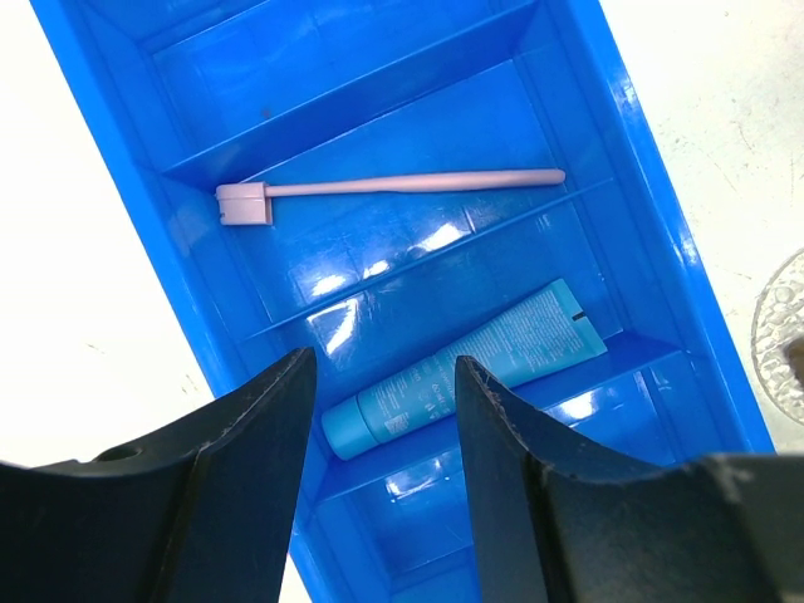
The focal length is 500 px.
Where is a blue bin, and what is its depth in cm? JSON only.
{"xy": [202, 94], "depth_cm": 26.7}
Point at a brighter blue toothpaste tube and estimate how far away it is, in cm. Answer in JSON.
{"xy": [545, 333], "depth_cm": 25.6}
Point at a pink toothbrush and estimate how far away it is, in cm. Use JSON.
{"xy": [244, 201], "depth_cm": 25.6}
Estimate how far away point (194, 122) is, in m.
0.268
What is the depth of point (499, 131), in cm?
26.5
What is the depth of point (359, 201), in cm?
26.8
